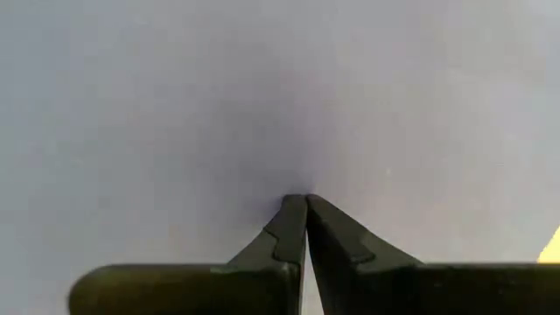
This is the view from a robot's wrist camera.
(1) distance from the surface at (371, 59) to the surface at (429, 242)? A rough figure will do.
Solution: Approximately 3 inches
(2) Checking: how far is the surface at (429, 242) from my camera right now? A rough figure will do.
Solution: Approximately 5 inches
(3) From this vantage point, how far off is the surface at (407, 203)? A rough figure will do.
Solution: Approximately 4 inches
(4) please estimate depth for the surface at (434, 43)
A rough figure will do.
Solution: Approximately 4 inches
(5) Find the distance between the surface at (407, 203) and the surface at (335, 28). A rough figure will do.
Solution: Approximately 3 inches
